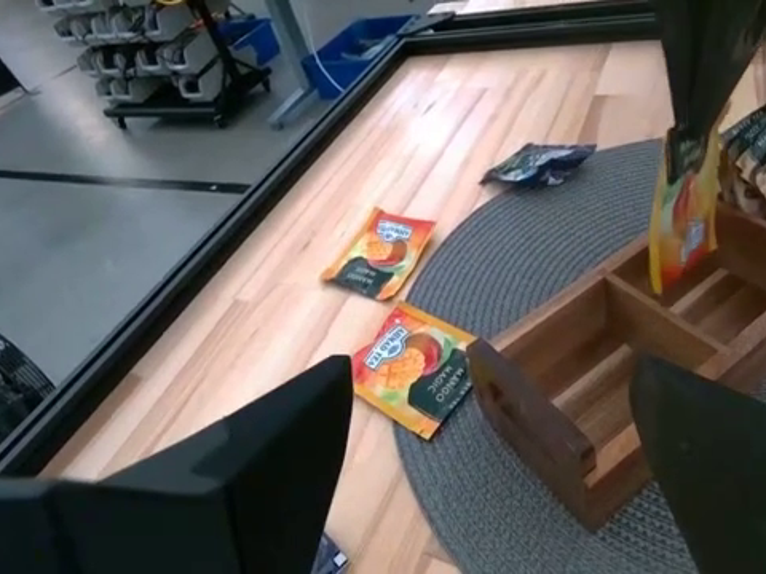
Give me the depth of the dark sachet at (536,163).
[1] 26.2 cm
[2] 39.0 cm
=> [2] 39.0 cm
Exercise: find the lateral displacement from the fingertips to the dark sachet at (536,163).
[1] left: 5.6 cm
[2] right: 5.6 cm
=> [2] right: 5.6 cm
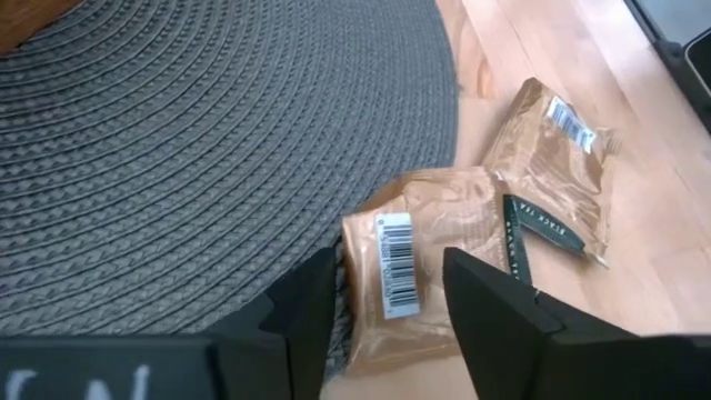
Give me the depth of the beige tea sachet at (417,261).
[1] 11.2 cm
[2] 6.7 cm
=> [1] 11.2 cm
Exercise: find the lateral displacement from the fingertips to the beige tea sachet at (417,261). [cm]
=> right: 0.8 cm
